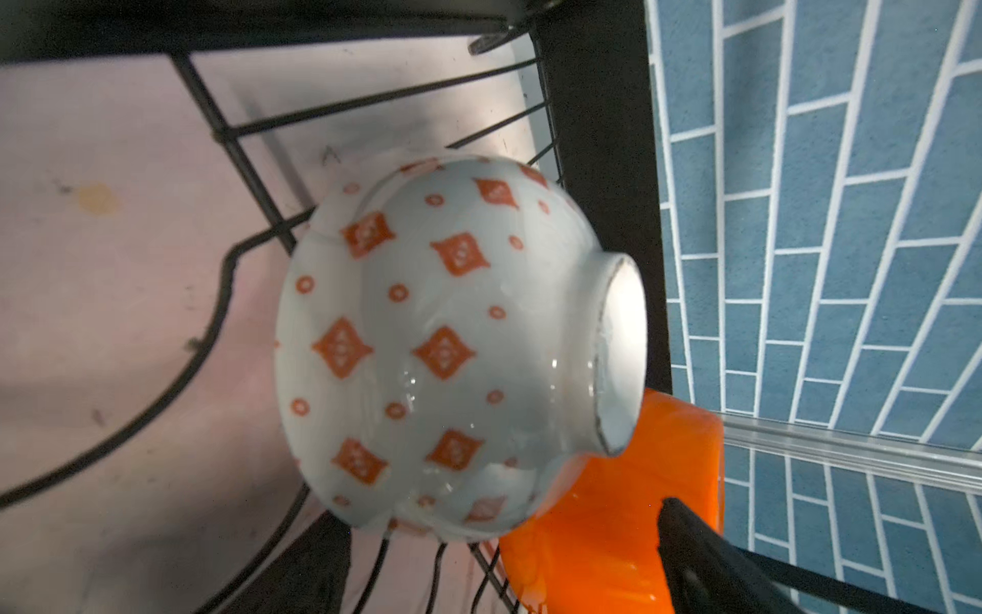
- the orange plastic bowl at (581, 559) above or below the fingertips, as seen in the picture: Below.
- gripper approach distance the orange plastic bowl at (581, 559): 2.0 cm.
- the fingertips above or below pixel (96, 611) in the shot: Above.
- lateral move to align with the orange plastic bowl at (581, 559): 3.3 cm right.
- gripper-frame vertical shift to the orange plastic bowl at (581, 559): 5.1 cm down.
